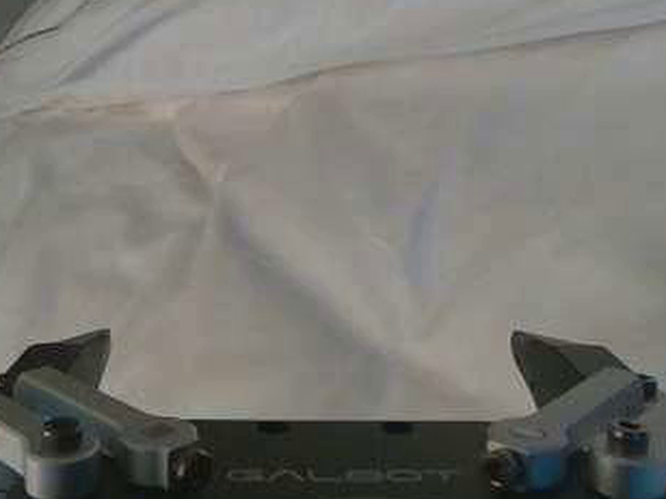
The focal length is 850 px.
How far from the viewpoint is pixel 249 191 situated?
1.520 ft

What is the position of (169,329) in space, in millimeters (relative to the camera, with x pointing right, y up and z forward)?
(-82, -40, 426)

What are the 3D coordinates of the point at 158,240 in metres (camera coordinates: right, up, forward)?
(-0.110, 0.006, 0.531)

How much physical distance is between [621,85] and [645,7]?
0.030 meters

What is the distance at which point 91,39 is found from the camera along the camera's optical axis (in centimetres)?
83.7

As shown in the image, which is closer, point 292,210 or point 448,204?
point 448,204

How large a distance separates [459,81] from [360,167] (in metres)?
0.064

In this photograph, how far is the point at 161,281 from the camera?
1.561ft

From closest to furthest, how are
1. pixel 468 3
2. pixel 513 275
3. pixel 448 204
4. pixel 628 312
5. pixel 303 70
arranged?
pixel 628 312, pixel 513 275, pixel 448 204, pixel 468 3, pixel 303 70

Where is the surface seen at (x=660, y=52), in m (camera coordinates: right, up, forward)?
(0.124, 0.075, 0.322)

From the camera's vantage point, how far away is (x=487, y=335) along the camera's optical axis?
0.296 m

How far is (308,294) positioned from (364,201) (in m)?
0.052

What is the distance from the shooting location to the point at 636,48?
332 mm

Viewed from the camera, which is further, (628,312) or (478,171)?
(478,171)

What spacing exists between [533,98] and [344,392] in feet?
0.480

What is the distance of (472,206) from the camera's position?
1.118 feet

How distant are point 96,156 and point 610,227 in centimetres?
56.4

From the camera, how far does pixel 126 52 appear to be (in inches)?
30.34

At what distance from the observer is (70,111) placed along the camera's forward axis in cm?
95.0

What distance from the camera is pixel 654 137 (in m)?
0.299

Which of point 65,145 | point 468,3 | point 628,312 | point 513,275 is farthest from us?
point 65,145

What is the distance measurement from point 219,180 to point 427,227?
0.749 ft

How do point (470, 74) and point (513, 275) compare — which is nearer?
point (513, 275)
